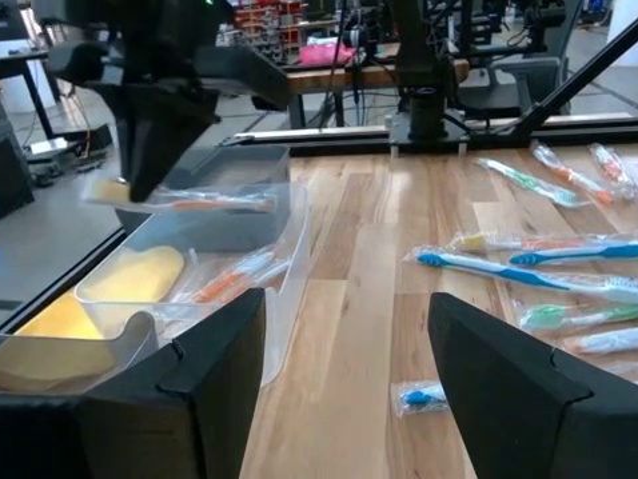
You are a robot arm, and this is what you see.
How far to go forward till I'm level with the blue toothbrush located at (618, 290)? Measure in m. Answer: 0.202 meters more.
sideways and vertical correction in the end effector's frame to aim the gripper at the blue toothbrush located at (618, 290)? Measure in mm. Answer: Shift 225 millimeters to the right and 91 millimeters down.
